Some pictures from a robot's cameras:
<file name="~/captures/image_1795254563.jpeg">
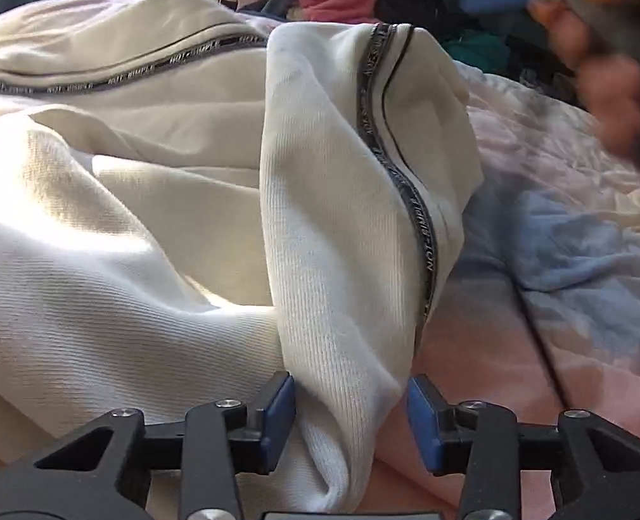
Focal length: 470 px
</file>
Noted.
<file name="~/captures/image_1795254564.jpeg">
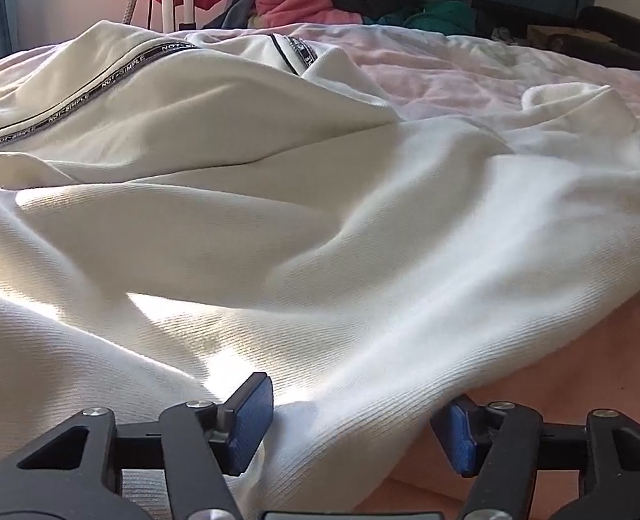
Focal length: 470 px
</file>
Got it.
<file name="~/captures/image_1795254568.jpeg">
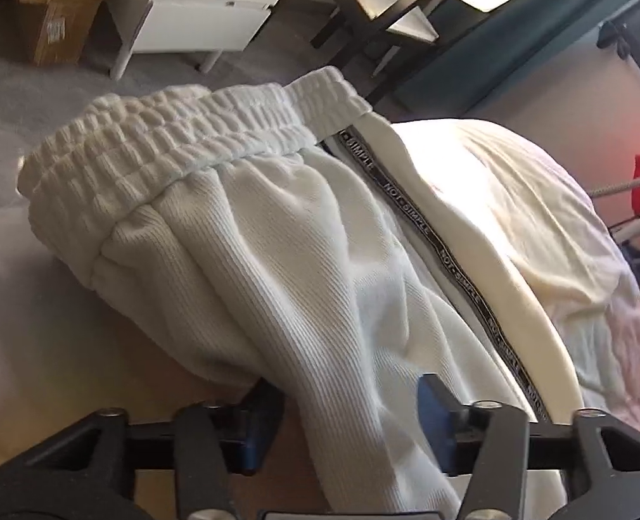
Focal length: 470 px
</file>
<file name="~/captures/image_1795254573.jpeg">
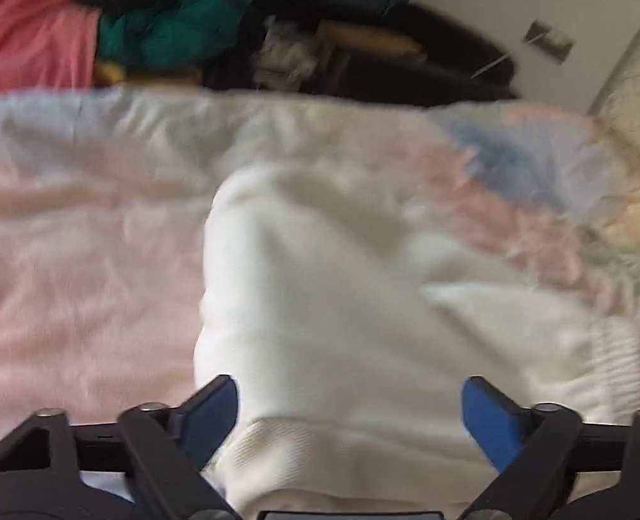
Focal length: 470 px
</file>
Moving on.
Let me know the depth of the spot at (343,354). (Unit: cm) About 25.5 centimeters
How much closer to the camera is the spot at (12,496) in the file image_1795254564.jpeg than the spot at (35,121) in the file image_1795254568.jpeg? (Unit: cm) 84.5 centimeters
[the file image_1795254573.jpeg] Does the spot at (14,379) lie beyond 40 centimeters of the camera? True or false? False
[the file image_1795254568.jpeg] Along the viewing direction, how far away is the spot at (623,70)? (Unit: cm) About 139.6 centimeters
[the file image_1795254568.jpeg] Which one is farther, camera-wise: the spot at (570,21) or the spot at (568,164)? The spot at (568,164)
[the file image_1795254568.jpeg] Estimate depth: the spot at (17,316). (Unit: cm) About 16.9 centimeters
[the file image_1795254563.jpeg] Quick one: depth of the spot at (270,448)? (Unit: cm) About 9.8 centimeters
